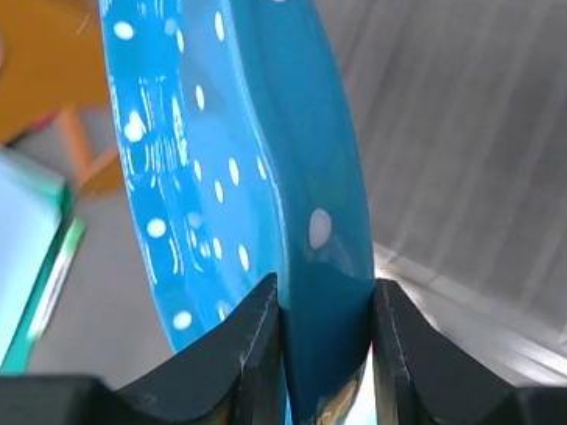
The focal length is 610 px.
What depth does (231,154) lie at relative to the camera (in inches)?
8.18

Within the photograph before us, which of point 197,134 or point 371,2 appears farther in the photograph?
point 371,2

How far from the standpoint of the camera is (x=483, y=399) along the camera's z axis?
7.3 centimetres

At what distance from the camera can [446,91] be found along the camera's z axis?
1.337 ft

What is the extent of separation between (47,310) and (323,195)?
1.826 ft

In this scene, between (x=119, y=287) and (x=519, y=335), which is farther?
(x=119, y=287)

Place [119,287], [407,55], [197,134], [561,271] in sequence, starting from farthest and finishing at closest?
1. [119,287]
2. [407,55]
3. [561,271]
4. [197,134]

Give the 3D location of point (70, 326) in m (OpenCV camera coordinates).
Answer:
(-0.202, 0.109, 0.603)

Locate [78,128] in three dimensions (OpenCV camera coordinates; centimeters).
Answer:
(-18.6, -7.7, 57.7)

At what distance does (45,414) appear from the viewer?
0.117ft

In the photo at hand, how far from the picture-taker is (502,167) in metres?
0.38

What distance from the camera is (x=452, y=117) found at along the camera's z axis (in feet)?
1.32

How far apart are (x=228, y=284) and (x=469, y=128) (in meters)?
0.24

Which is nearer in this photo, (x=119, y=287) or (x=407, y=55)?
(x=407, y=55)

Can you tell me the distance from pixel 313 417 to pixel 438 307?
29.4 centimetres

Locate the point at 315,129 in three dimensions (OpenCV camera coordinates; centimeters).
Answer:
(0.7, -1.7, 12.4)

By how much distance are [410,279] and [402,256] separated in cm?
1.7

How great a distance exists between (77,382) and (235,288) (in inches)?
7.32

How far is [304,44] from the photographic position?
0.13 m

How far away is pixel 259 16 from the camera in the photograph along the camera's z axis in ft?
0.41

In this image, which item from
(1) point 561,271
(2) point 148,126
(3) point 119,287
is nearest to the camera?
(2) point 148,126

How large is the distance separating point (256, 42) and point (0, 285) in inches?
23.93

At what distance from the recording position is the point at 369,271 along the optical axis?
129mm
